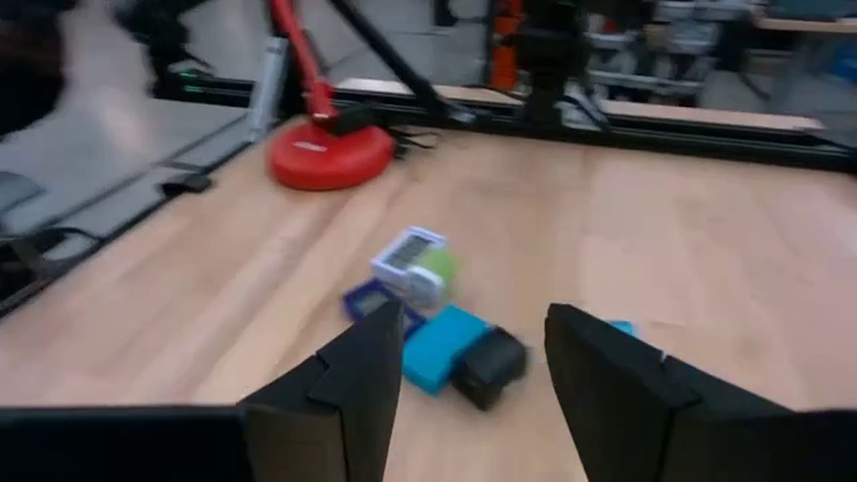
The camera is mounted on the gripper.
Question: Hey, how wide's the small black charger block seen at (489,367)? Use centimetres. No need to be exact. Just the number.
Answer: 3

Question: How long would the small black charger block seen at (489,367) be if I held it up to a ruler? Use centimetres. No need to be exact. Just the number.
Answer: 5

Question: At what distance from the camera does the small black charger block seen at (489,367) appear? Use centimetres. No need to be exact. Just the number.
Answer: 25

